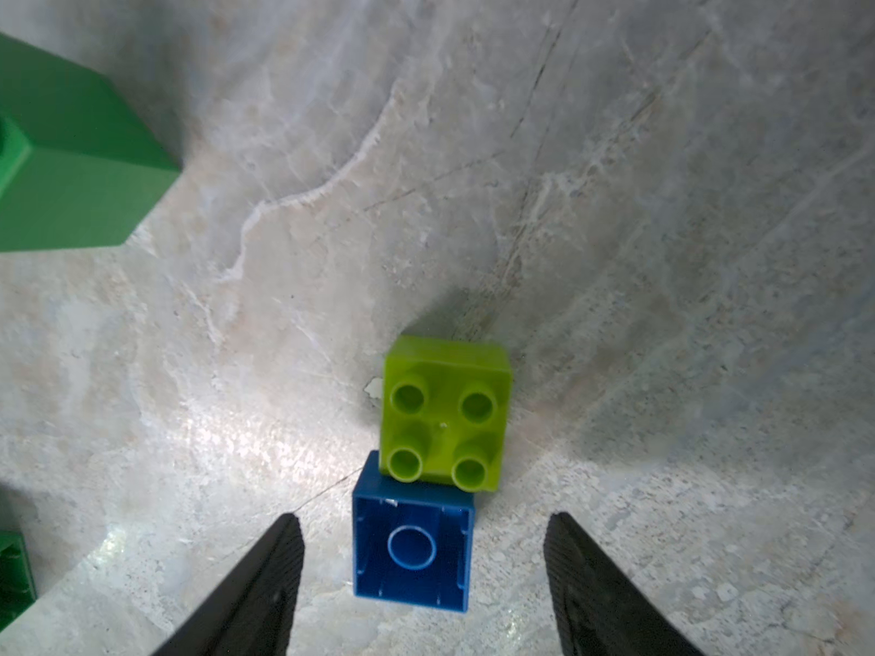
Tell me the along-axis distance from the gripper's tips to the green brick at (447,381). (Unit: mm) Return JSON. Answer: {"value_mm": 12}
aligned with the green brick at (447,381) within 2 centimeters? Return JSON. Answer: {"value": false}
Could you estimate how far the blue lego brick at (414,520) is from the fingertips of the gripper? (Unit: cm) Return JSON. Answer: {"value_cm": 0.6}
